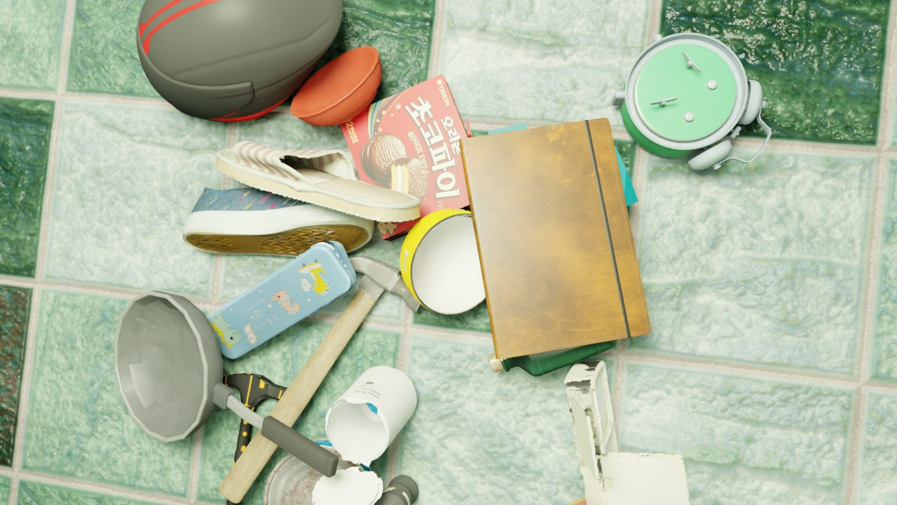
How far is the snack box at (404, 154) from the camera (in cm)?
75.4
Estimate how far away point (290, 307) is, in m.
0.718
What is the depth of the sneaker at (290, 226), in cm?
76.6
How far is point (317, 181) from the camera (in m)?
0.684
